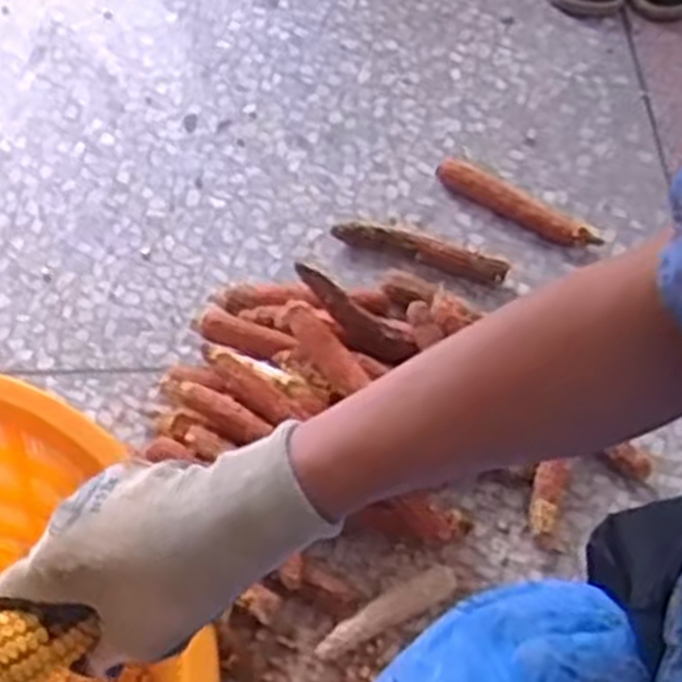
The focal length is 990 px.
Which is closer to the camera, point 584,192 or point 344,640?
point 344,640

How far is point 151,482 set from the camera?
16.53 inches

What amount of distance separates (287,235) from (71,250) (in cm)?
25.8

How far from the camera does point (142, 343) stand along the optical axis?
3.602ft

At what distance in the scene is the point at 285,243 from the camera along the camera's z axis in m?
1.195

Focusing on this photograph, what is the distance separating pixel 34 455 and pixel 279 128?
71.0 centimetres

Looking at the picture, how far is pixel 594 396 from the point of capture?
40.5 cm

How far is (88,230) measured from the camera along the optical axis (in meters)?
1.188

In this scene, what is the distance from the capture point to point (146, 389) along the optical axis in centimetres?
106.3

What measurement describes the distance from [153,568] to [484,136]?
1.018m

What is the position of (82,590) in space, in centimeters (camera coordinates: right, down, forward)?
(-10.6, 10.3, 39.4)

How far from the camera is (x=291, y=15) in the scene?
1.427 metres

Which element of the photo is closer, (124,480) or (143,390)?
(124,480)

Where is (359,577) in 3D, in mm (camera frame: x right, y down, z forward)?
(18, 231, 954)

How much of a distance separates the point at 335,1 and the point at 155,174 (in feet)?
1.333

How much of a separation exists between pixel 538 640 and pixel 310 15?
1145 millimetres

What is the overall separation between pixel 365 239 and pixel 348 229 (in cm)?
2.4

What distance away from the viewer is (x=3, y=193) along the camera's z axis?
3.983 ft

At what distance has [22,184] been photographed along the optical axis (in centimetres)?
122.4

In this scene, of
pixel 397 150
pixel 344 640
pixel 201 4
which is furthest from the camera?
pixel 201 4

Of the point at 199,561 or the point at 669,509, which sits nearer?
the point at 199,561

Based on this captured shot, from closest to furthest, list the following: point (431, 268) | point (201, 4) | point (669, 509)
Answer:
point (669, 509) < point (431, 268) < point (201, 4)

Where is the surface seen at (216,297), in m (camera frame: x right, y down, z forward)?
(-0.143, -0.049, 1.130)
